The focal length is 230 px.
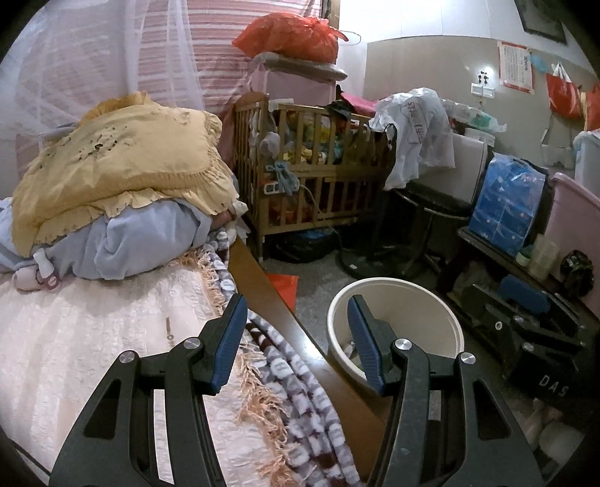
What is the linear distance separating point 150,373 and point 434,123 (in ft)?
3.726

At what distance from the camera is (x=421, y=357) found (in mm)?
69

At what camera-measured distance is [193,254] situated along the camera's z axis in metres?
0.451

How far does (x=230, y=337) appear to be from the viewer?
0.091 meters

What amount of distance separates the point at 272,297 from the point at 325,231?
0.914 metres

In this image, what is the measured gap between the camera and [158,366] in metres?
0.068

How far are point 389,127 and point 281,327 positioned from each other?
3.677 ft

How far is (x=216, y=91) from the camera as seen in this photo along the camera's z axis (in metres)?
1.216

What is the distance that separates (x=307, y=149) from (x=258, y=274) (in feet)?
2.492

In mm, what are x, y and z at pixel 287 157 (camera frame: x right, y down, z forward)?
(-45, -397, 1003)

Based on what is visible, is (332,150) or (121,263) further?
(332,150)

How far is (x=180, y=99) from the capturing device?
57.6cm

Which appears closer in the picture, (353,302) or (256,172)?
(353,302)

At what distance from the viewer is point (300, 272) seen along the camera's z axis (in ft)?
3.999

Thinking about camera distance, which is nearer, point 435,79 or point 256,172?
point 256,172

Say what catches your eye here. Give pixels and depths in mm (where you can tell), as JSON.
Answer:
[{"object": "wooden crib", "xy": [311, 168], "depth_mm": 1059}, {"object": "yellow pillow", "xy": [124, 160], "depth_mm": 356}, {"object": "bed", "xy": [75, 355]}, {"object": "patterned fringed blanket", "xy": [300, 404], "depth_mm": 218}]

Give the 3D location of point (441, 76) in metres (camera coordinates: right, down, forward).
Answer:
(1.037, -1.211, 1.073)

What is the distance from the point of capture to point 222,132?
1323 millimetres
